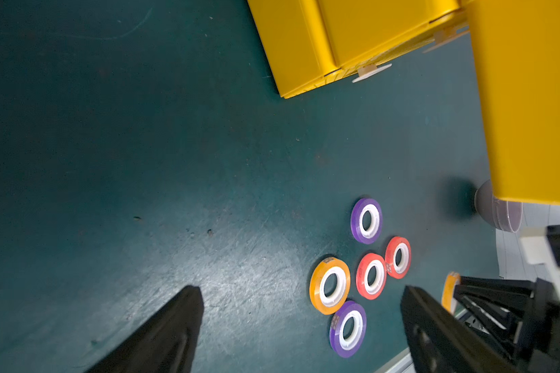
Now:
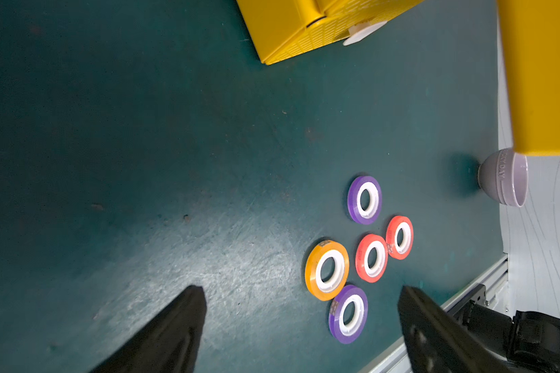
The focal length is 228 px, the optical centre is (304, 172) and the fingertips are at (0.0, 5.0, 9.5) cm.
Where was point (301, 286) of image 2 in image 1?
[306, 299]
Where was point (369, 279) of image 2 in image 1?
[368, 296]
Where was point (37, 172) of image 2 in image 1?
[94, 189]
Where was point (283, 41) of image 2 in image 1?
[303, 83]
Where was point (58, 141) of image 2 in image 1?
[112, 163]
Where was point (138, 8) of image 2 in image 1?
[182, 52]
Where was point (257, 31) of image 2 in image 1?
[279, 71]
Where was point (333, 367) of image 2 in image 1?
out of view
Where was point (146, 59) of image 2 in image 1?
[186, 94]
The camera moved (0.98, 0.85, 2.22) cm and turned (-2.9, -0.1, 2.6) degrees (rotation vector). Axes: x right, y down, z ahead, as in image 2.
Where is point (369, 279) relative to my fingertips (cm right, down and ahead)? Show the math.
Match in image 1: (368, 296)
Lens distortion: small
Corrected for the turn = (368, 296) rotated by (2.9, 0.1, -2.6) degrees = (372, 279)
Parallax in x = 372 - 369 = 3 px, too small to triangulate
Estimated depth ≈ 26.1 cm
Right of the camera ≈ 7.4 cm
Down from the camera ≈ 11.5 cm
From the fingertips = (right, down, depth) - fingertips = (7.4, 11.5, 26.1) - (0.0, 5.0, 9.5) = (7.4, 6.5, 16.6) cm
Between the fingers? no
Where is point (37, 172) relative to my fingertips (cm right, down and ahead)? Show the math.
Match in image 1: (94, 189)
Lens distortion: small
Corrected for the turn = (94, 189) rotated by (2.9, 0.1, -2.6) degrees = (96, 187)
Parallax in x = 96 - 37 = 59 px
Pixels from centre = 96 - 304 = -208 px
Depth = (focal length · move right - pixels from centre · move ahead) / parallax = (228 · 0.98 - (-208) · 2.22) / 59 = (223.44 - (-461.76)) / 59 = 685.2 / 59 = 11.6 cm
Right of the camera = (x - centre x) · depth / focal length = (37 - 304) · 11.6 / 228 = -13.6 cm
Down from the camera = (y - centre y) · depth / focal length = (172 - 172) · 11.6 / 228 = 0.0 cm
From the fingertips = (right, down, depth) - fingertips = (-13.6, 0.0, 11.6) - (0.0, 5.0, 9.5) = (-13.6, -5.0, 2.1) cm
Between the fingers? no
